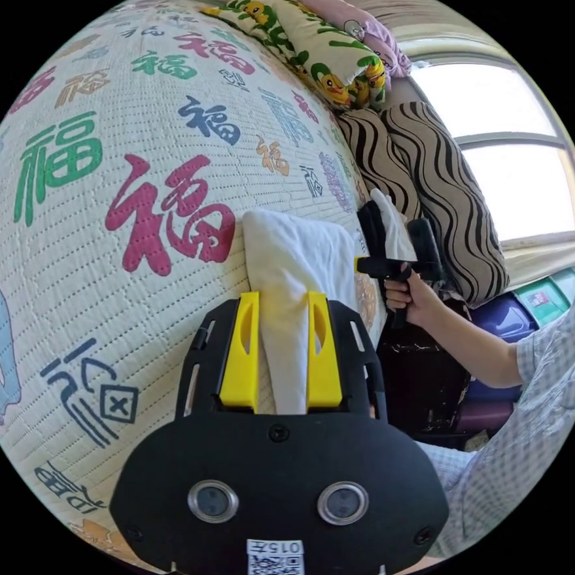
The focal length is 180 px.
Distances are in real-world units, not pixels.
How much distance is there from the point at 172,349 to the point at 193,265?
63mm

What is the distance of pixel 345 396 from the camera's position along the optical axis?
2.42 inches

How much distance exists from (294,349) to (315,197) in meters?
0.24

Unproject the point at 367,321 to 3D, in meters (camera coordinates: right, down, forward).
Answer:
(0.180, 0.076, 0.387)

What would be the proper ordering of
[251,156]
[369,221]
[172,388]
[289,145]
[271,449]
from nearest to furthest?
[271,449] < [172,388] < [251,156] < [289,145] < [369,221]

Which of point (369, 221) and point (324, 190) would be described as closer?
point (324, 190)

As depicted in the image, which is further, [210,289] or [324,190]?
[324,190]

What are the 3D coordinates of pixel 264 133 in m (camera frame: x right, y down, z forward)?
(-0.031, -0.217, 0.204)

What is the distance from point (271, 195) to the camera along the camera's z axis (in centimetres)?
19.9

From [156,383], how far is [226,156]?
21.1 centimetres

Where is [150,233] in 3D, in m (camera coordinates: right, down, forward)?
(-0.095, -0.038, 0.103)

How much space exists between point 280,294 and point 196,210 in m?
0.10

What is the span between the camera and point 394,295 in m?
0.28

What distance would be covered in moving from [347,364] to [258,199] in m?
0.18

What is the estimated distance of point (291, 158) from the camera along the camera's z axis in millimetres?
245

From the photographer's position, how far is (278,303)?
0.512ft

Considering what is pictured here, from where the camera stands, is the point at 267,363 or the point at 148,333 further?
the point at 267,363

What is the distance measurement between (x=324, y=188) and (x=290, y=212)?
0.15m

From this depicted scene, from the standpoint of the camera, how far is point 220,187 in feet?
0.48

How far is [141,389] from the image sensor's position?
0.09 metres

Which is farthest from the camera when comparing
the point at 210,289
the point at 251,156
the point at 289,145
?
the point at 289,145

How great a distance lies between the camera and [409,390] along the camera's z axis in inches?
18.86

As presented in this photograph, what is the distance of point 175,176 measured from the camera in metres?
0.12
